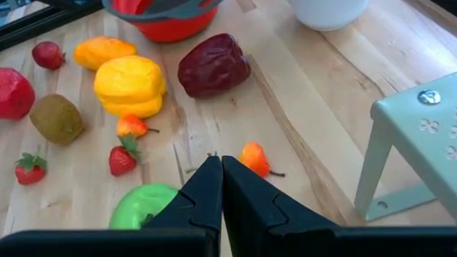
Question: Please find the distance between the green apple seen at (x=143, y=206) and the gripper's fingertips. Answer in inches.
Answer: ~5.5 in.

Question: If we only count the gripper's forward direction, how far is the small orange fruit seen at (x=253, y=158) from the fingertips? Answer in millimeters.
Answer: ~147 mm.

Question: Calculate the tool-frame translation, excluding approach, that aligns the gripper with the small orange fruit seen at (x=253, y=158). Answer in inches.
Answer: Right 1.6 in, then down 2.8 in.

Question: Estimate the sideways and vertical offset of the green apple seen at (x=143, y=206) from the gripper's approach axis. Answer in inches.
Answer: Left 2.1 in, then down 3.5 in.

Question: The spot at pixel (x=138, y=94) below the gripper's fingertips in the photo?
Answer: No.

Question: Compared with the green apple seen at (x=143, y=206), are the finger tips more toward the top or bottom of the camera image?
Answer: Top.

